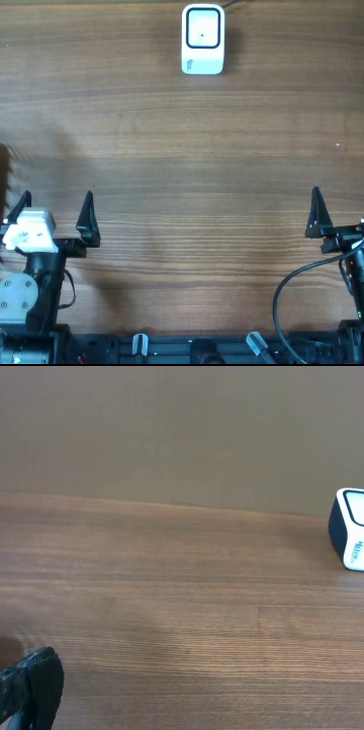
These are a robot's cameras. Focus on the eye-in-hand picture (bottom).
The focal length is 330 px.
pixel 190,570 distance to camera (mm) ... 447
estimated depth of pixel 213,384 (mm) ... 521
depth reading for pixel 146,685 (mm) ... 292
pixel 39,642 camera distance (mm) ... 334
